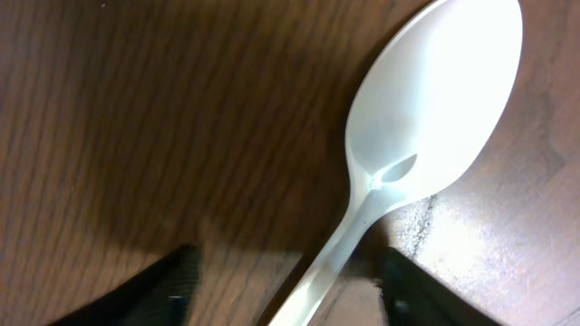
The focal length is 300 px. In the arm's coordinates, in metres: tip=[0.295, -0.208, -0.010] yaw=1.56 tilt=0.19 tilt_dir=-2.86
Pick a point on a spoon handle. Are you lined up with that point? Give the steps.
Spoon handle: at (317, 279)
Where the gripper would land: (287, 265)
Error right in the picture: about 0.010 m
Error up in the picture: about -0.002 m
Picture right, in the arm's axes = (cos(yaw), sin(yaw)) = (cos(1.56), sin(1.56)) = (0.011, 1.000)
Picture up, in the arm's axes = (-sin(yaw), cos(yaw)) = (-1.000, 0.011)
Move = error right * picture right + error up * picture up = 0.010 * (0.011, 1.000) + (-0.002) * (-1.000, 0.011) = (0.002, 0.010) m
Goal = tip + move = (0.295, -0.208) + (0.002, 0.010) = (0.297, -0.198) m
Distance to move = sqrt(0.002^2 + 0.010^2) = 0.010 m
Lined up (within 0.02 m)? 0.010 < 0.02, so yes
